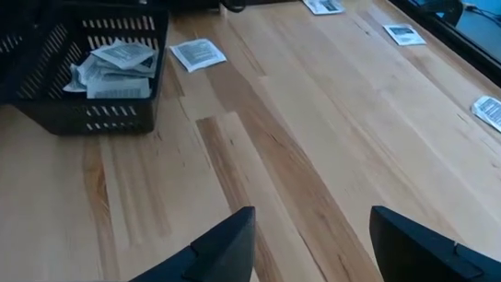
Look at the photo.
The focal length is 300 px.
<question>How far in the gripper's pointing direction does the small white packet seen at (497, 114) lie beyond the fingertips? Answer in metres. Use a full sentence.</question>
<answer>Along the gripper's pointing direction, the small white packet seen at (497, 114) lies ahead of the fingertips by 0.276 metres.</answer>
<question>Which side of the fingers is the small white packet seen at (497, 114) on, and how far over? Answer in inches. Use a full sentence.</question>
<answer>I need to move sideways to line up with the small white packet seen at (497, 114), and the move is 9.8 inches to the right.</answer>
